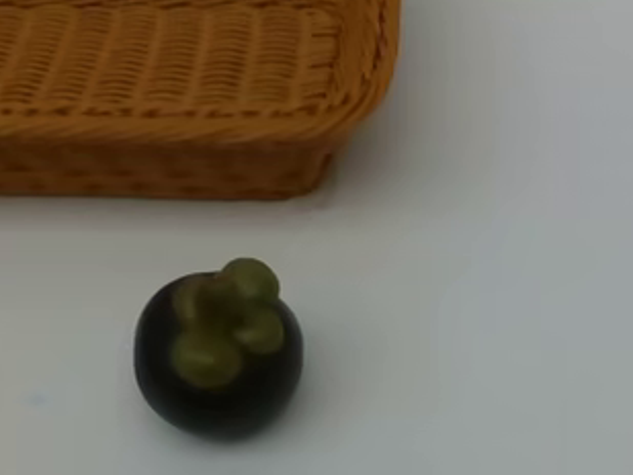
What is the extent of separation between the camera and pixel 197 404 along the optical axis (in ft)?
1.435

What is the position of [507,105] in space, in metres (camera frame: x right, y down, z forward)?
(0.090, -0.062, 0.602)

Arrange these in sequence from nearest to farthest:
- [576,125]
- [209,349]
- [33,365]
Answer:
[209,349] < [33,365] < [576,125]

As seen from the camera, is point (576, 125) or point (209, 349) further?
point (576, 125)

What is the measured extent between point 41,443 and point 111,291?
8.2 cm

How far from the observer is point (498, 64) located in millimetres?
626

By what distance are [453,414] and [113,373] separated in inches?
5.33

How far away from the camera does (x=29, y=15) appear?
2.236 ft

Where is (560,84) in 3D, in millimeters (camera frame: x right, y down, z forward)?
(117, -73, 611)

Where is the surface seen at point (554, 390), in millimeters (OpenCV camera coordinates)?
(90, 58, 475)

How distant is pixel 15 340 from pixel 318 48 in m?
0.229

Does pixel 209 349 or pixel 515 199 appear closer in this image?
pixel 209 349

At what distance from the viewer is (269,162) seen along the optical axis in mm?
532

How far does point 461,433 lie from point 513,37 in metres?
0.252

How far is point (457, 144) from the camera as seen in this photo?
1.917ft

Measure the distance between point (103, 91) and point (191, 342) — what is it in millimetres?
236

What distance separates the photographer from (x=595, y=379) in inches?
18.83

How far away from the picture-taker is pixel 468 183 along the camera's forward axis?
564 millimetres

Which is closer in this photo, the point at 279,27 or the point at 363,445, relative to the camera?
the point at 363,445

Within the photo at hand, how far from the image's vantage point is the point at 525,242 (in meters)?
0.535

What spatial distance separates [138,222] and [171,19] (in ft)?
0.509

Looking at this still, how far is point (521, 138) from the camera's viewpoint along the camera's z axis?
58.4cm

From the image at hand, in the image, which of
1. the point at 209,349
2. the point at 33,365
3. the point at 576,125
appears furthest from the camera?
the point at 576,125
